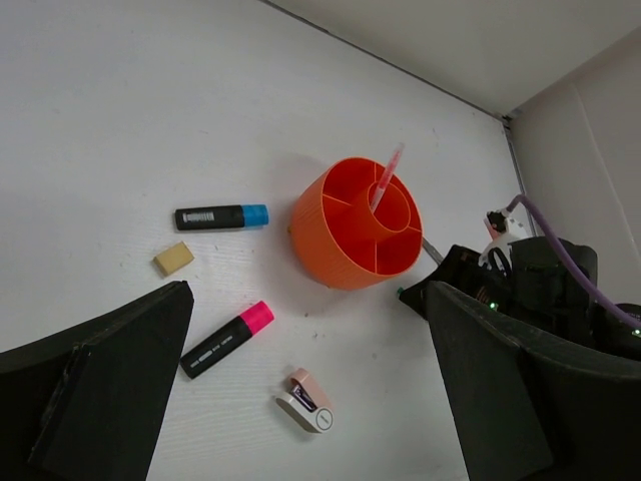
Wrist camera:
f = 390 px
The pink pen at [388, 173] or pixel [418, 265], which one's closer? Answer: pink pen at [388, 173]
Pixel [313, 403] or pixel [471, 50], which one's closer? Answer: pixel [313, 403]
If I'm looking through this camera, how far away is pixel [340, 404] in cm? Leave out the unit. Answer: 45.1
